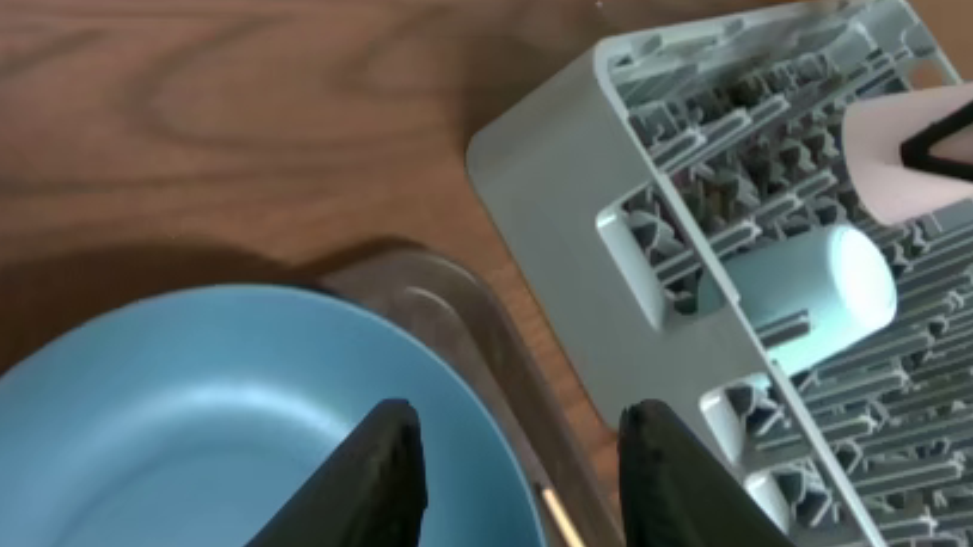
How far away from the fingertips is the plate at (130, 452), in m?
Around 0.210 metres.
